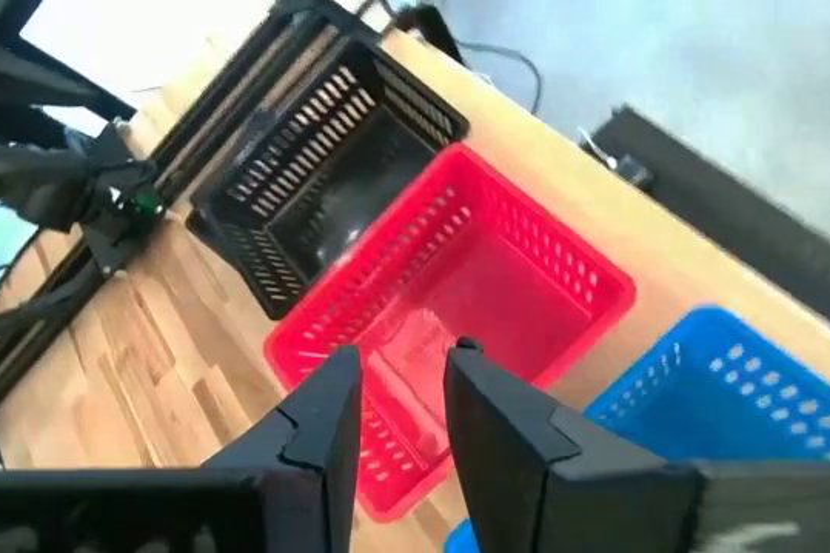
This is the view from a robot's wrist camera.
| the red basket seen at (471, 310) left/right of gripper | Right |
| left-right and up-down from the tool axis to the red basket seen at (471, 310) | Right: 2.2 in, down: 2.5 in |
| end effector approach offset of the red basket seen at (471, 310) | 6.6 in |
